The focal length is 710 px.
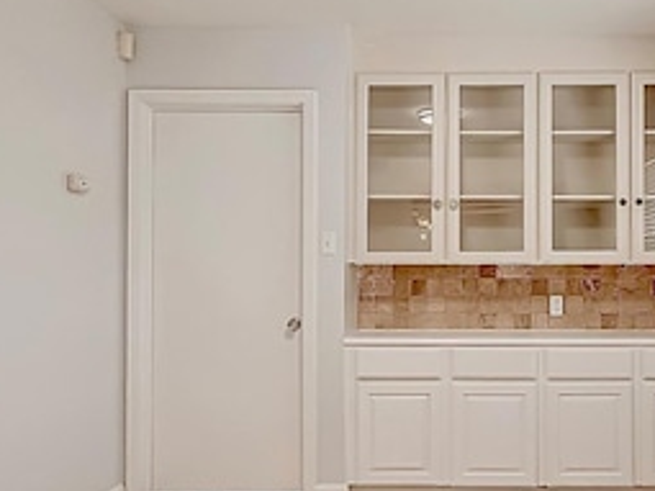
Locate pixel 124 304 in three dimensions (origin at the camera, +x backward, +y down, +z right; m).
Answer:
(-3.85, 0.31, -0.98)

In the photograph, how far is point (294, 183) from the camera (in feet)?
12.4

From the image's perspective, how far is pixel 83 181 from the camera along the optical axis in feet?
11.4

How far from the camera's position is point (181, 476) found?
3845 millimetres

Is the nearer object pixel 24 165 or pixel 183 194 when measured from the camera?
pixel 24 165

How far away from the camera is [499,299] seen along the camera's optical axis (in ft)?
13.2

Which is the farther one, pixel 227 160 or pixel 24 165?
pixel 227 160

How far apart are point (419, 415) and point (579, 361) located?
0.87 m

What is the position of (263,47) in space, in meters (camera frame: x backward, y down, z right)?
(-3.81, -1.02, -0.29)

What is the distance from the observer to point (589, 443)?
3427 mm

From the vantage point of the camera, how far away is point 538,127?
12.3 feet

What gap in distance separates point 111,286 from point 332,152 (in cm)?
128

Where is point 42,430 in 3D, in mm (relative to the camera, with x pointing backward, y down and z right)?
(-3180, 774, -1136)

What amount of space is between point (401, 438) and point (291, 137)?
5.46 ft

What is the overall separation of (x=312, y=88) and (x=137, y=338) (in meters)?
1.56

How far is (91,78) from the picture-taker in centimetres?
359

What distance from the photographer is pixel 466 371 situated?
3555mm

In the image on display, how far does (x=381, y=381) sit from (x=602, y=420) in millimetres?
1161

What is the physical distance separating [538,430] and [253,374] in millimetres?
1511

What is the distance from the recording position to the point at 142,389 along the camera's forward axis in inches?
151
